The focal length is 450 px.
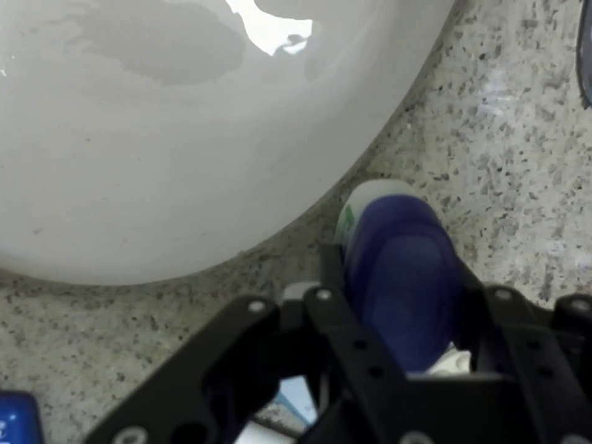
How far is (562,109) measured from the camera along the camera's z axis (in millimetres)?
175

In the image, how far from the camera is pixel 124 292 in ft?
0.73

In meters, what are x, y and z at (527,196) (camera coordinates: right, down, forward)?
(0.097, -0.011, 0.188)

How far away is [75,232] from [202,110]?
3.40 inches

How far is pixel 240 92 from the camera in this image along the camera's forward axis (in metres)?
0.19

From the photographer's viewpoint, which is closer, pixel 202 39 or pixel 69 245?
pixel 202 39

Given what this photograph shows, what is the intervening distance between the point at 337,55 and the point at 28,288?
182 mm

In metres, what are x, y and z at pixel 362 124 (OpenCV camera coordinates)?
(0.028, -0.041, 0.190)

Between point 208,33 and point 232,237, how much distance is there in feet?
0.29

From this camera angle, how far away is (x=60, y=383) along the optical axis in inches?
9.49

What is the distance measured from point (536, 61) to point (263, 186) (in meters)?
0.12

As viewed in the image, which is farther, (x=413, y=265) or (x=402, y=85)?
(x=402, y=85)

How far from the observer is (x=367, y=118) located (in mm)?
189

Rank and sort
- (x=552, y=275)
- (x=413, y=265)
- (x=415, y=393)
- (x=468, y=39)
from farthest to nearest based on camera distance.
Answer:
(x=552, y=275)
(x=468, y=39)
(x=413, y=265)
(x=415, y=393)

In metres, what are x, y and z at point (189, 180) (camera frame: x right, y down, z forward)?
(-0.047, -0.018, 0.203)

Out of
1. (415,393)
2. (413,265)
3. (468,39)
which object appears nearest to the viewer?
(415,393)

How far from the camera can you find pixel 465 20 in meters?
0.17

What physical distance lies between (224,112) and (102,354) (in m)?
0.14

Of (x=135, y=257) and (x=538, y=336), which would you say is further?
(x=135, y=257)

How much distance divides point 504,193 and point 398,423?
14.3 cm

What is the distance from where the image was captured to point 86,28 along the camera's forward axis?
17.9 cm

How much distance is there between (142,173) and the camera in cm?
20.2

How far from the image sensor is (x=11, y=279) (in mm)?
221
